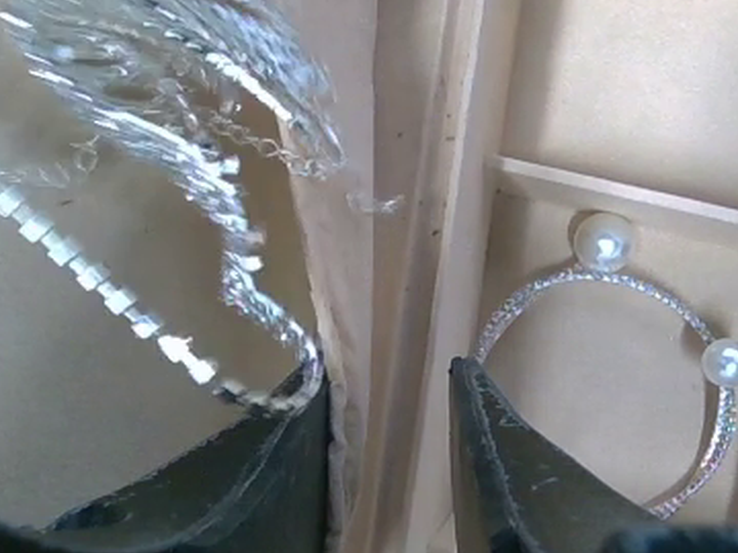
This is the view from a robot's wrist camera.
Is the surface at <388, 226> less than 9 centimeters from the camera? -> no
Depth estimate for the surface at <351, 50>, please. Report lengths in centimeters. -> 15.7 centimeters
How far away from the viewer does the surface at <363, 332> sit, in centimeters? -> 14.7 centimeters
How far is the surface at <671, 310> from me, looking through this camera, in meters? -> 0.200 meters
